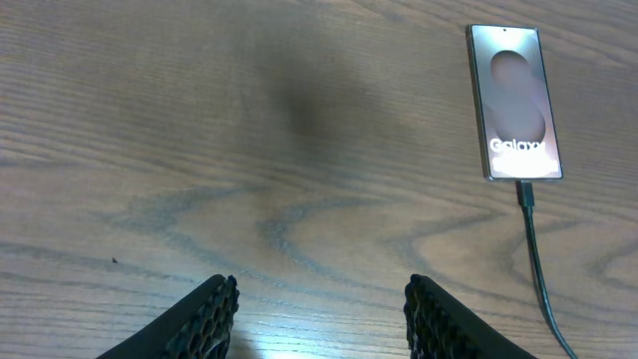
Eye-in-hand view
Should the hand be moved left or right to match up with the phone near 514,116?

right

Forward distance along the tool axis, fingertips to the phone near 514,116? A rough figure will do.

0.23 m

